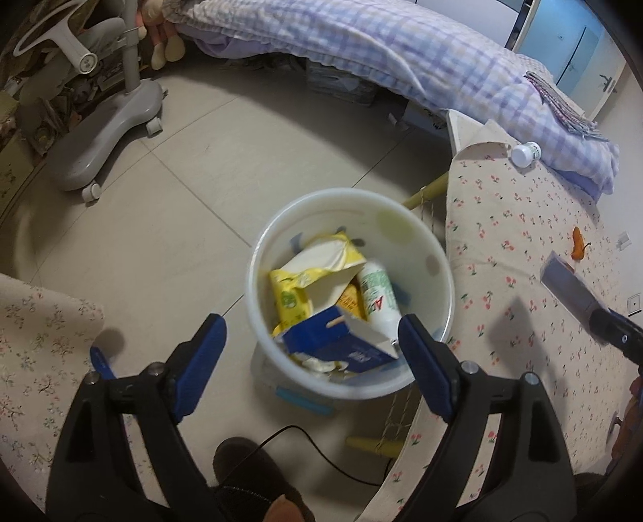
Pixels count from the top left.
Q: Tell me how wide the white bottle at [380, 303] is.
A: That'd be about 3.4 centimeters.
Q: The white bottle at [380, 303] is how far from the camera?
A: That's 24.9 centimeters.
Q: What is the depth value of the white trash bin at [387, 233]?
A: It's 25.8 centimeters away.
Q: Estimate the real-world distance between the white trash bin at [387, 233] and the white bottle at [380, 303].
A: I'd say 7.6 centimeters.
